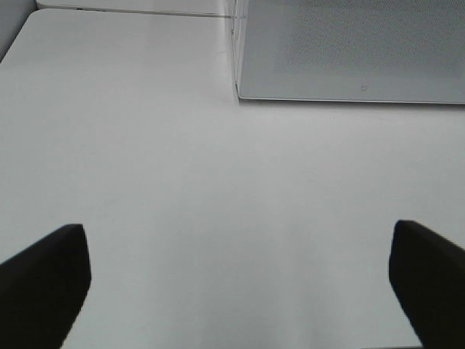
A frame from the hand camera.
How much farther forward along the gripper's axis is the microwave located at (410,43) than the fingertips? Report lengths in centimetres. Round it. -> 39
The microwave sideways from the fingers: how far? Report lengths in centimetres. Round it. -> 21 right
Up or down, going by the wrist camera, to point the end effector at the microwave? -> up
